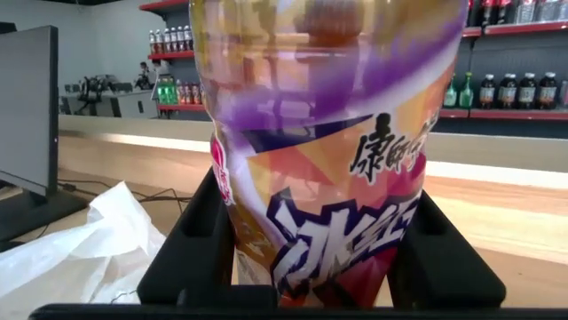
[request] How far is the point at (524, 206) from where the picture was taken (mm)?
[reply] 386 mm
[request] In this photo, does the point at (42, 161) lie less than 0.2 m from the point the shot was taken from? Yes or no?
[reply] no
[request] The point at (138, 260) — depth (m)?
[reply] 0.333 m
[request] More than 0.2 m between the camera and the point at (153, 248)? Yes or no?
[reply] yes
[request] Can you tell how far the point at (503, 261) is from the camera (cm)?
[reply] 40.8 cm
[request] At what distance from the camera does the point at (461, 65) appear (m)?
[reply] 1.734 m
